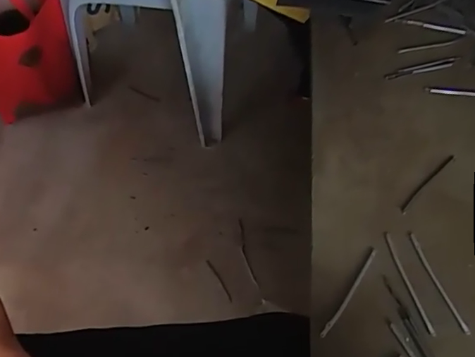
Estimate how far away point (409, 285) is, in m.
0.466
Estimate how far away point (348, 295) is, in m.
0.461
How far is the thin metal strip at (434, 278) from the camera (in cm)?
47.4
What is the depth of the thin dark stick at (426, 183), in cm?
54.7
